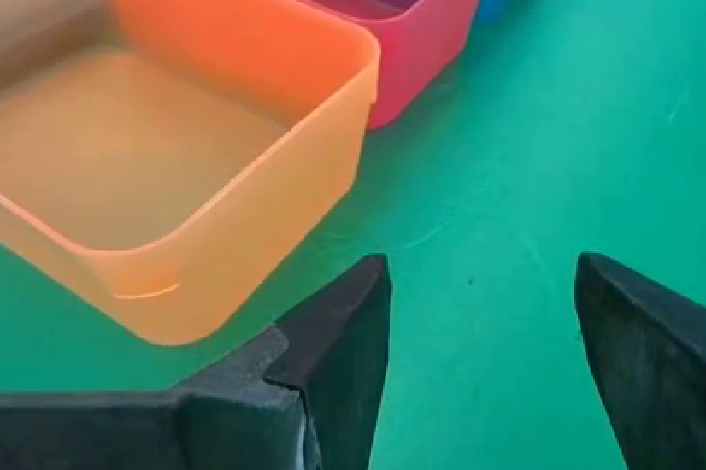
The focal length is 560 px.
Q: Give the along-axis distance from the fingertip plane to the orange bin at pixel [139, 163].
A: roughly 0.135 m
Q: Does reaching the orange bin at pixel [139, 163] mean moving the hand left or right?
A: left
